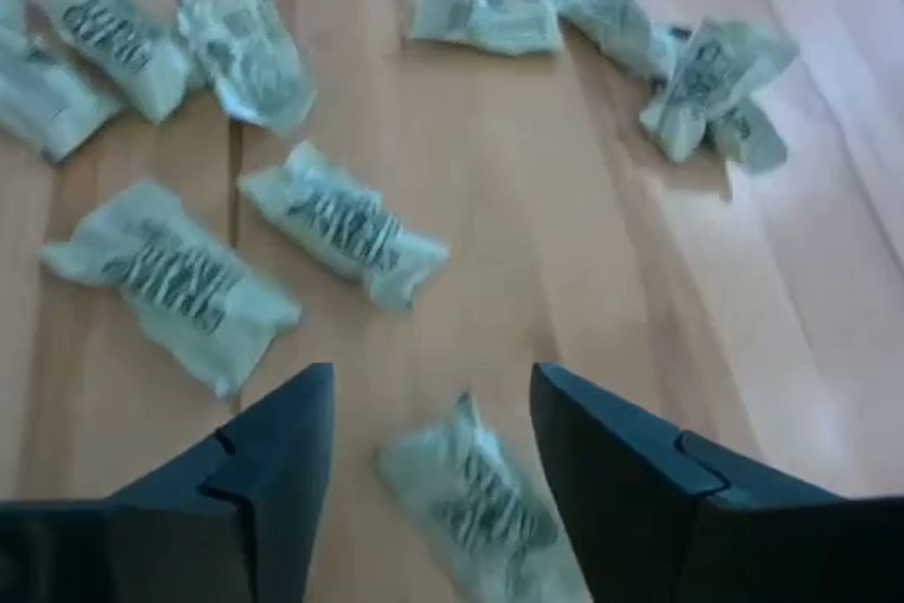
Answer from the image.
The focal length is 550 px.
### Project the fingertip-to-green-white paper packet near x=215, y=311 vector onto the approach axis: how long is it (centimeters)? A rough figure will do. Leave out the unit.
2

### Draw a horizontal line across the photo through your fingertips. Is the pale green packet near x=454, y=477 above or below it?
below

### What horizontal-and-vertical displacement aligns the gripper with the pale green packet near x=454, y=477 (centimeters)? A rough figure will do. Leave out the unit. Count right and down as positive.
(0, 3)

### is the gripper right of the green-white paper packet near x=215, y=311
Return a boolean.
true

